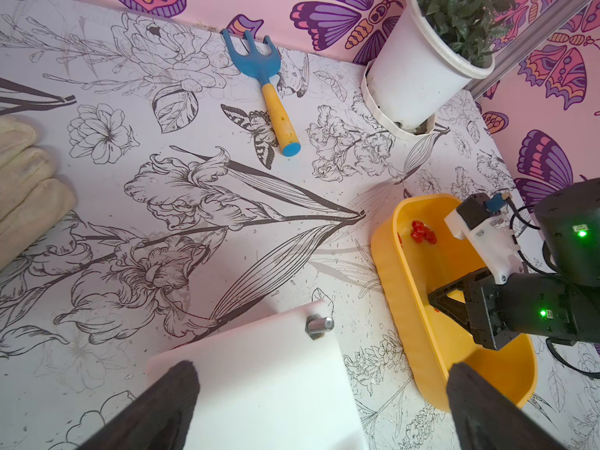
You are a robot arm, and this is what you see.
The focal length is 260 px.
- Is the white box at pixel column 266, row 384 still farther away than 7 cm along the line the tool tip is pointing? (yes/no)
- no
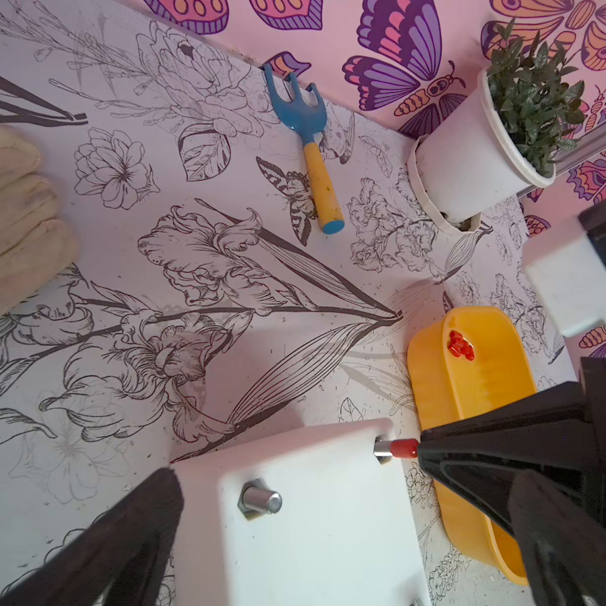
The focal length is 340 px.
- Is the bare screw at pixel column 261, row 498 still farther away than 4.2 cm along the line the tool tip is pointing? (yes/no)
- no
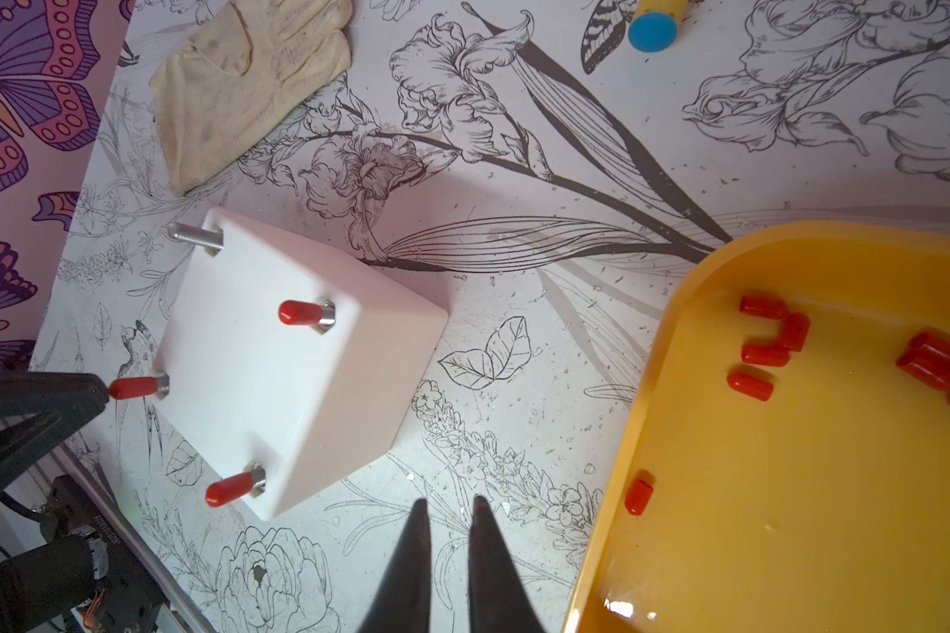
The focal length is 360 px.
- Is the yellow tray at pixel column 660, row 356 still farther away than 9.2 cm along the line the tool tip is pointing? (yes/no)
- no
